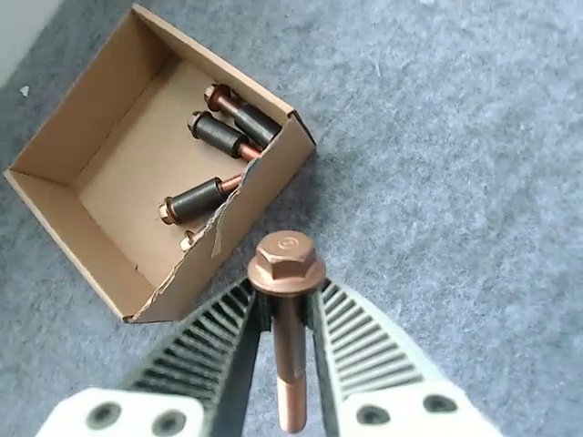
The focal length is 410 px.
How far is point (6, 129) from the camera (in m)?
0.372
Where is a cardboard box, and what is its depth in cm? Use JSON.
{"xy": [116, 149], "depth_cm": 32.1}
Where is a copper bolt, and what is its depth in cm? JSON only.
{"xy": [286, 269], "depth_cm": 11.4}
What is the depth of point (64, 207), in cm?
30.0
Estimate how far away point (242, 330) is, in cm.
10.3
